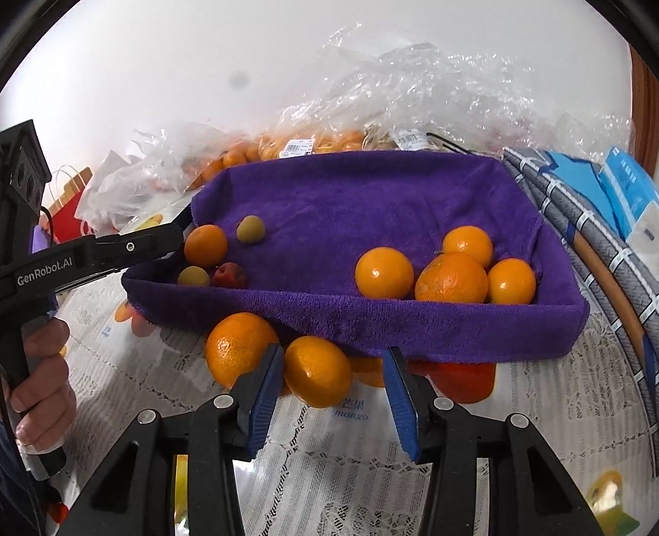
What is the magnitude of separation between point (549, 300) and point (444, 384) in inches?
3.26

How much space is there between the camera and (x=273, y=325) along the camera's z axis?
13.8 cm

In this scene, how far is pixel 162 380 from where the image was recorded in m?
0.146

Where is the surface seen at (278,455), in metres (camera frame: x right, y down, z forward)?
(-0.026, 0.092, 0.106)

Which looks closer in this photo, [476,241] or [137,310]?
[476,241]

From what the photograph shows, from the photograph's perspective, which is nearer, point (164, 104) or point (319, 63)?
point (319, 63)

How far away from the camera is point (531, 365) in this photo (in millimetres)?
111

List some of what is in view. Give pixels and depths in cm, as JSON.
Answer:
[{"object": "orange", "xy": [316, 370], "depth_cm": 10.7}, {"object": "desk", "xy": [327, 465], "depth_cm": 10.0}]

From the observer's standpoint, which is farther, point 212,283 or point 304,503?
point 212,283

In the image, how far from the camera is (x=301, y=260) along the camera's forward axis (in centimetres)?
20.1

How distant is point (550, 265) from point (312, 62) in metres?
0.438

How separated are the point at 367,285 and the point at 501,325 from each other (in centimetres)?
7.7

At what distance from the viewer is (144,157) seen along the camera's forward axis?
29.6 cm

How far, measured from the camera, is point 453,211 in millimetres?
212

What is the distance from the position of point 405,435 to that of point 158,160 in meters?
0.398

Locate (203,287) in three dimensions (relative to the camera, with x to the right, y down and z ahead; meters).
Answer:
(-0.077, 0.011, 0.149)

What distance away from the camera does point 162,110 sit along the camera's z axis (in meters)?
0.450

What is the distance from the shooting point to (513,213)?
6.69 inches
